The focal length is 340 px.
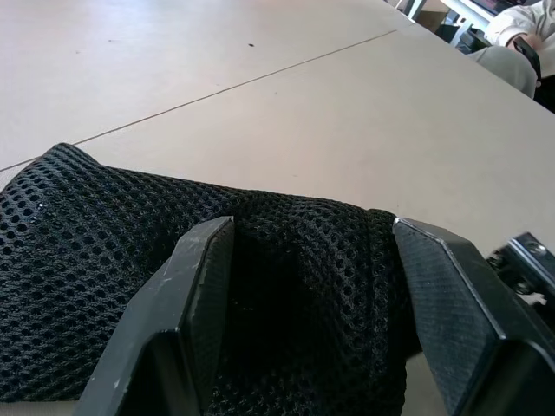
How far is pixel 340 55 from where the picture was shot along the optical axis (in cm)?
34.7

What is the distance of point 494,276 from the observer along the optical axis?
0.066 metres

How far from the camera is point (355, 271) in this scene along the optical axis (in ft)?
0.298

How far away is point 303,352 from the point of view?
0.090 metres

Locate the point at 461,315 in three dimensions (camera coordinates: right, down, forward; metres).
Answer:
(0.035, 0.020, 0.065)

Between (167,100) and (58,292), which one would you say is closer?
(58,292)

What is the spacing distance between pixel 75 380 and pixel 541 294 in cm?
14.1

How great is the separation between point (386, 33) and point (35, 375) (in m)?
0.495

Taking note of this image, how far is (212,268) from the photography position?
0.245 ft

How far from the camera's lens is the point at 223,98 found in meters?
0.229

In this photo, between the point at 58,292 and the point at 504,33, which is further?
the point at 504,33

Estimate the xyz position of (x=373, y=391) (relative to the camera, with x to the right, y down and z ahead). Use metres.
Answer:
(0.023, 0.044, 0.081)

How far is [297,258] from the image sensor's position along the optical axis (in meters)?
0.100

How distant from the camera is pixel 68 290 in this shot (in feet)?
0.300

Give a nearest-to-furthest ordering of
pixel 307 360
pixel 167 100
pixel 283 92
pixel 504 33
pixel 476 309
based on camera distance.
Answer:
1. pixel 476 309
2. pixel 307 360
3. pixel 167 100
4. pixel 283 92
5. pixel 504 33

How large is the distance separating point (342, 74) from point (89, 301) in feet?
0.965

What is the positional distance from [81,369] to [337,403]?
68 mm
